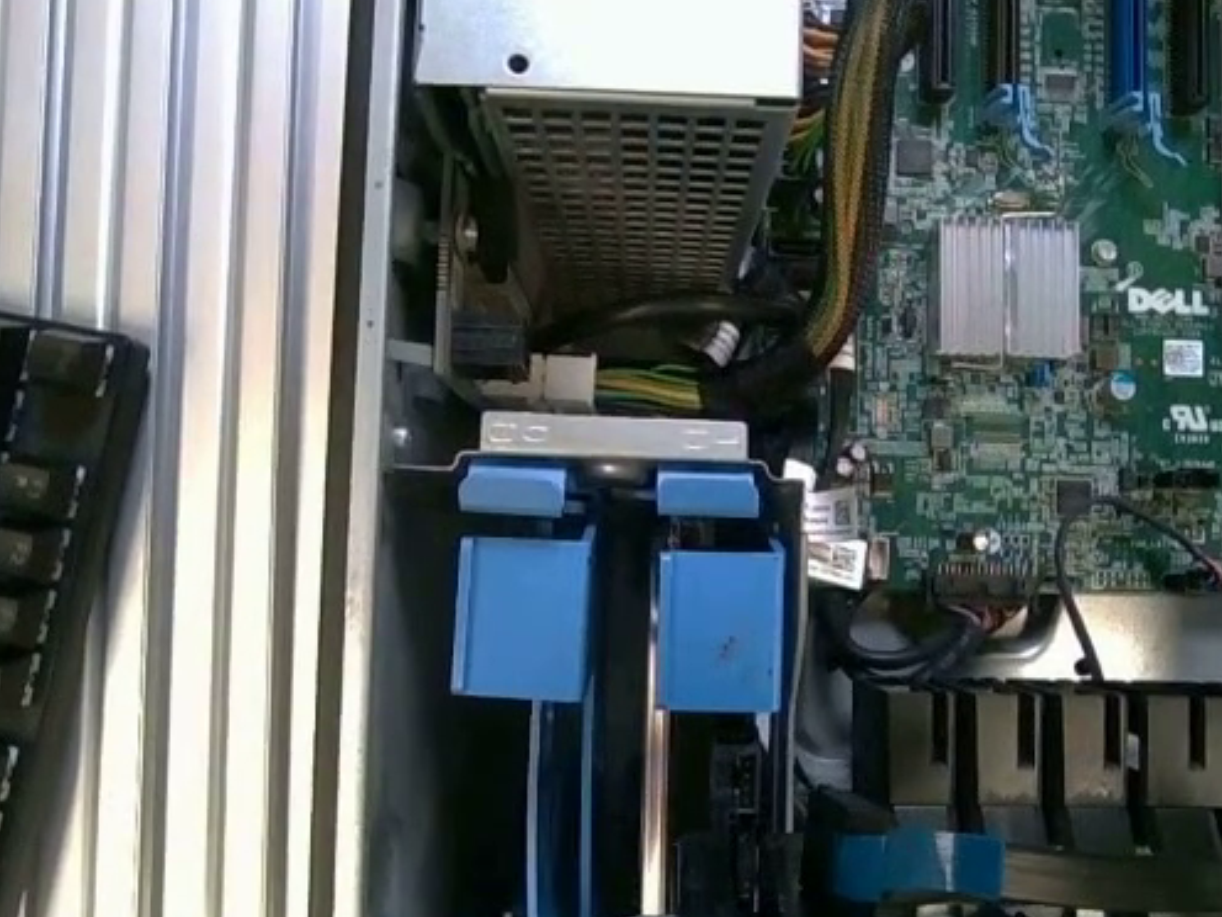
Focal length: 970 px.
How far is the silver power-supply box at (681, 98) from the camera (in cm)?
15.5
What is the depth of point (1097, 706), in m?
0.223
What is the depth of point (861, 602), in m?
0.294
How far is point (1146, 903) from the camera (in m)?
0.213
